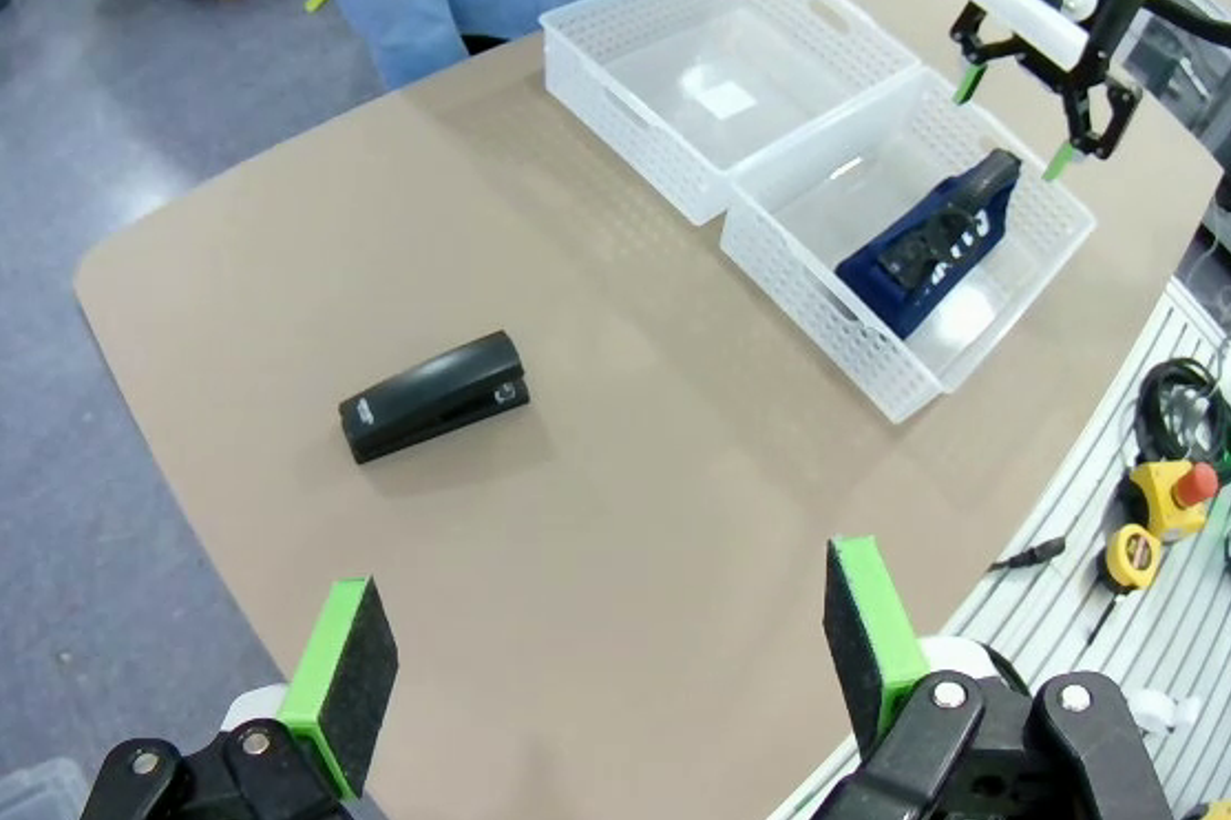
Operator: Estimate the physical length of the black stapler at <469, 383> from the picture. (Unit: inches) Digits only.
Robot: 4.5
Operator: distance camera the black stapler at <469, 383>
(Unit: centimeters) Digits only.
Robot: 47.9
